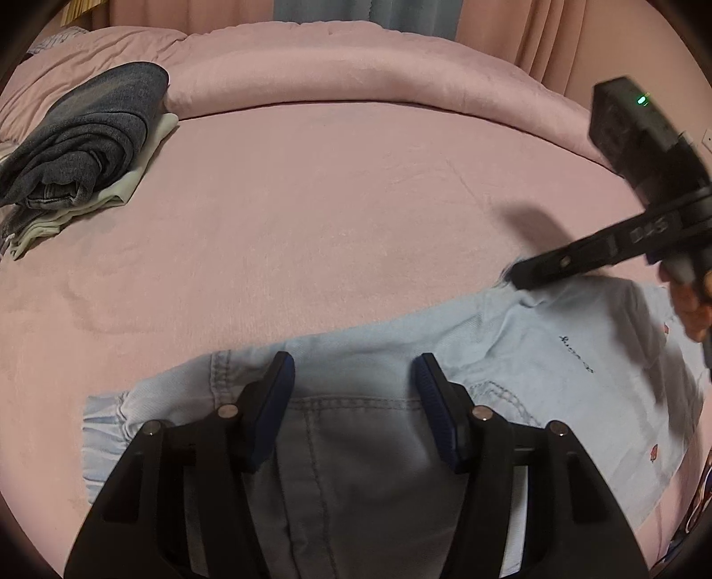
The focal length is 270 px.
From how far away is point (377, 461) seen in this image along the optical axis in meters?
0.09

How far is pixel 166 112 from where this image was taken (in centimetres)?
23.8

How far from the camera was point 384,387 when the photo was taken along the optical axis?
0.10m

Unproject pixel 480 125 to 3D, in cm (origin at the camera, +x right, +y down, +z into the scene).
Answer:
(18.5, -24.3, 31.8)

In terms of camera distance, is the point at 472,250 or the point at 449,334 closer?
the point at 449,334

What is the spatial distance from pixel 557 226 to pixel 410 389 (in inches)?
8.22

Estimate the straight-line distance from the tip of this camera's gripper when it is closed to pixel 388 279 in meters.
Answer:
0.05

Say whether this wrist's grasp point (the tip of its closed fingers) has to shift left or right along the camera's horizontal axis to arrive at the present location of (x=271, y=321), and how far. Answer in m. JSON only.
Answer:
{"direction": "left", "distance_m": 0.037}

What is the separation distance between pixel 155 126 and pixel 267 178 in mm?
202

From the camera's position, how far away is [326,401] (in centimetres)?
10.0

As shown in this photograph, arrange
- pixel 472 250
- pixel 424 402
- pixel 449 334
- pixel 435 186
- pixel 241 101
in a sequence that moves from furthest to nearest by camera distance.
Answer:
1. pixel 241 101
2. pixel 435 186
3. pixel 472 250
4. pixel 449 334
5. pixel 424 402

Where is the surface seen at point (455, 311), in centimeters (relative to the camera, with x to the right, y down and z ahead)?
(4.9, 0.9, 12.7)

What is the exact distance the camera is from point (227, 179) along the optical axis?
0.610ft

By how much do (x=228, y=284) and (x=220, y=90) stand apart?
0.29m

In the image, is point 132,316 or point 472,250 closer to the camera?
point 132,316

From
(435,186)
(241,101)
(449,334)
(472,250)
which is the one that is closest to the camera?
(449,334)

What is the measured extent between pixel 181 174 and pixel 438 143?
0.852 ft

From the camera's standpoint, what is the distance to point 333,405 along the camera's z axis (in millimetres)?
100

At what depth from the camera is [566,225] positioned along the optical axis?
199mm

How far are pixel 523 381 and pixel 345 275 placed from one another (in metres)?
0.10

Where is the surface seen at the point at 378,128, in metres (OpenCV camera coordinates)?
(0.027, -0.177, 0.261)

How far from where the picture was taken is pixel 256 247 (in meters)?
0.15

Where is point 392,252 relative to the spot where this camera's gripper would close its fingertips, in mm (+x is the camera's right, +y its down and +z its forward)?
(22, -57, 24)

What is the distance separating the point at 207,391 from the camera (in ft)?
0.31

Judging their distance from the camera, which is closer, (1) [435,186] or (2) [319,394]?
(2) [319,394]

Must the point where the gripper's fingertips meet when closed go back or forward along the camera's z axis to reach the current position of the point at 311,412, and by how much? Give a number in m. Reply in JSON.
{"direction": "back", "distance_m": 0.033}

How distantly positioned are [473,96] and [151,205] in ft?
1.41
